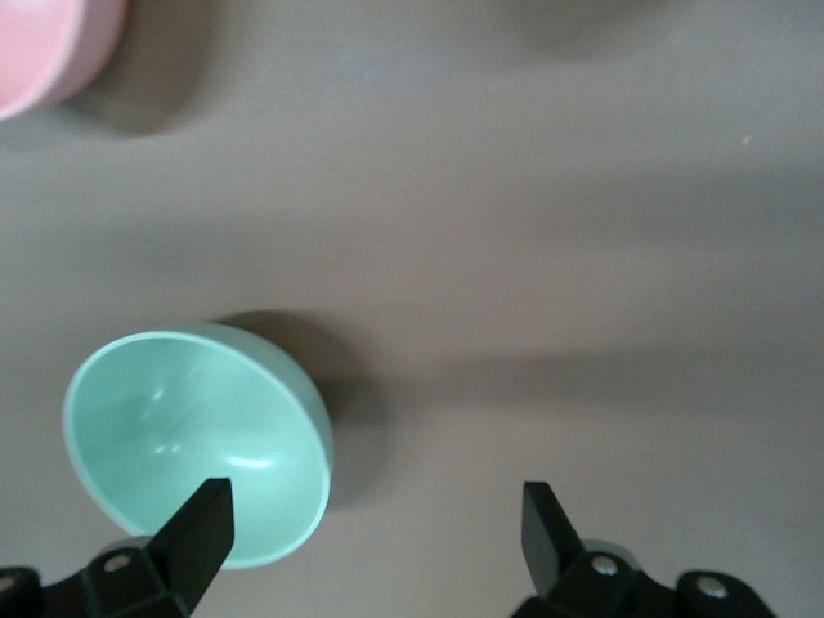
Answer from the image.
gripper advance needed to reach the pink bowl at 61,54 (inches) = 1.4
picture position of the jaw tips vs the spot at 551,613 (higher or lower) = higher
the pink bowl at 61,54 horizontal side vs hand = left
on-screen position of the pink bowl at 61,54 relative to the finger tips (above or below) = above
